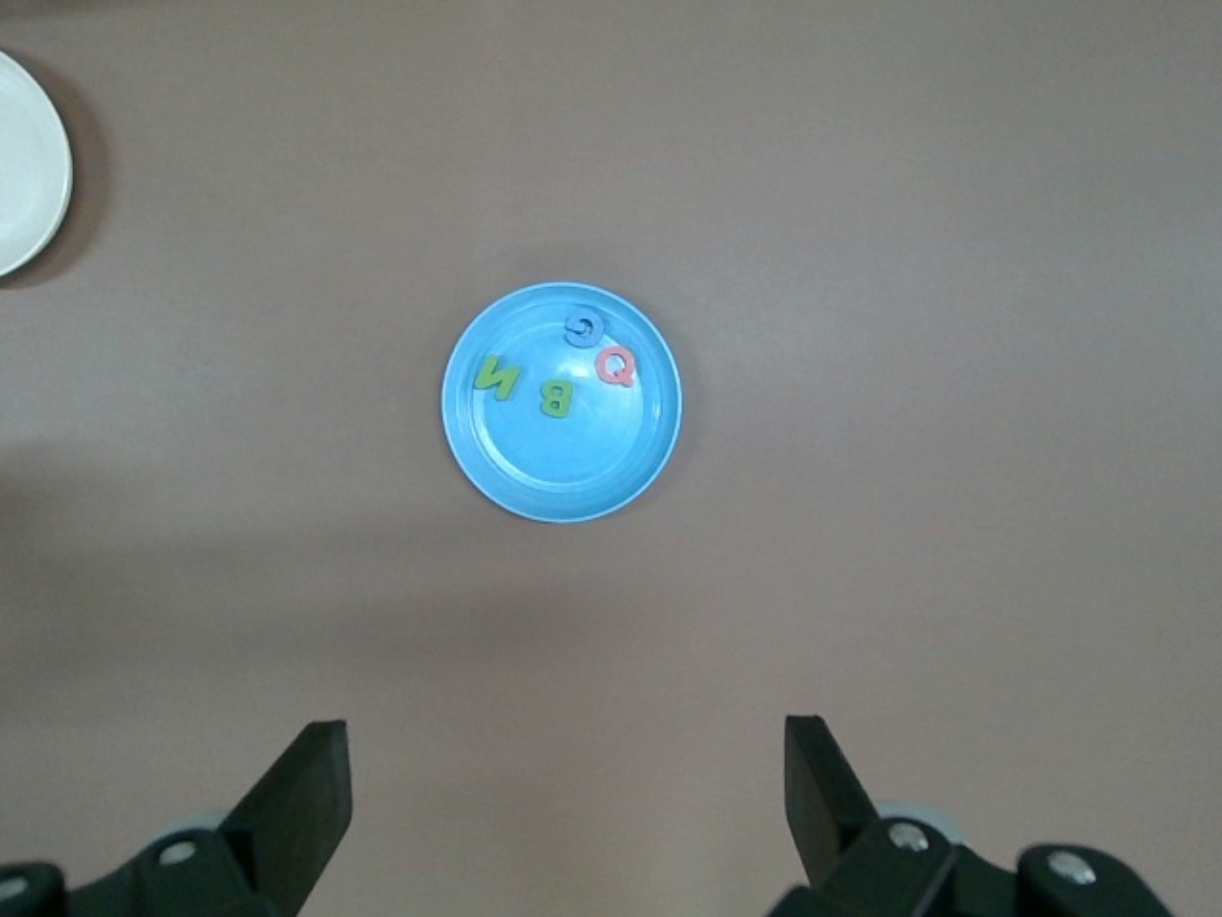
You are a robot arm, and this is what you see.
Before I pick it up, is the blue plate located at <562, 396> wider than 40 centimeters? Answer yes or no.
no
